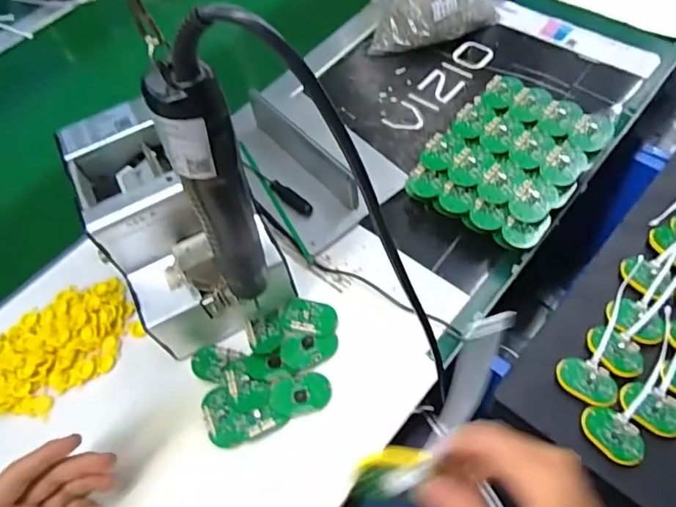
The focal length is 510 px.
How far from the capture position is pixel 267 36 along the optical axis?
211 mm

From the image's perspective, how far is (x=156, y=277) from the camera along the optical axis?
1.401 ft

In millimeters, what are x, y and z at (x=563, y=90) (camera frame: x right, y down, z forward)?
(265, -191, 601)

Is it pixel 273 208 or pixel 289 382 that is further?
pixel 273 208

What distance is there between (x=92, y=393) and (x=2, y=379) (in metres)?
0.083

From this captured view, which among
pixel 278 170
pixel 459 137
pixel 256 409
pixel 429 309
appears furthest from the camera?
pixel 278 170

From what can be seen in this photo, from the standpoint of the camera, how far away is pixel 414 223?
524 mm

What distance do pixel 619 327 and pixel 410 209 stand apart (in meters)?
0.240

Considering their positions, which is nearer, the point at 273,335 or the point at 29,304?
the point at 273,335

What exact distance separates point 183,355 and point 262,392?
86 millimetres

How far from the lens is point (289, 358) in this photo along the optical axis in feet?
1.493

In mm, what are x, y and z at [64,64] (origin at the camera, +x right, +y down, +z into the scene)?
(-482, -334, 902)

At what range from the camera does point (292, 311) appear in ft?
1.567

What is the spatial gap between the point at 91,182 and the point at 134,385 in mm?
184

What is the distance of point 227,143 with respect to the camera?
0.282 m

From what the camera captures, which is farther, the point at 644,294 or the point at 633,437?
the point at 644,294

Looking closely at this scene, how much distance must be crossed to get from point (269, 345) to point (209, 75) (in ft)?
0.887

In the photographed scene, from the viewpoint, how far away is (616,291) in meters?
0.538

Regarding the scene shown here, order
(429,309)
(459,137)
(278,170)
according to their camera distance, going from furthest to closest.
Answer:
(278,170) > (459,137) > (429,309)

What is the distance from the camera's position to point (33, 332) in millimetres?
486

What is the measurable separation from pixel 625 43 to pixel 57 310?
716 millimetres

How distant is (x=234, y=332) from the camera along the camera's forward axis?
478 mm

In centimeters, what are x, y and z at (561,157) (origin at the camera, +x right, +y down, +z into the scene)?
(21.5, -9.3, 49.5)
